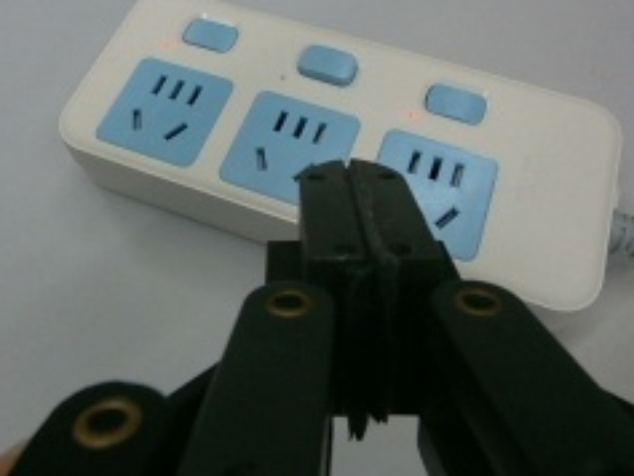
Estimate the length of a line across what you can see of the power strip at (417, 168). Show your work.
Actual size ≈ 16.6 cm
Edges: (85, 80), (607, 219)
Size in pixels = √((607 − 85)² + (219 − 80)²) = 540 px
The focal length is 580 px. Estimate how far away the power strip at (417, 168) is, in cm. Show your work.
Distance = focal length × actual size ÷ size in pixels = 580 × 16.6 ÷ 540 = 17.8 cm
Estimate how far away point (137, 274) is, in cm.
18.9
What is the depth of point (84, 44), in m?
0.237
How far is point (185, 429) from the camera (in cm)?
6.2
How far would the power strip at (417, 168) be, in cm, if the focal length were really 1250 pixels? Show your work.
Distance = focal length × actual size ÷ size in pixels = 1250 × 16.6 ÷ 540 = 38.4 cm
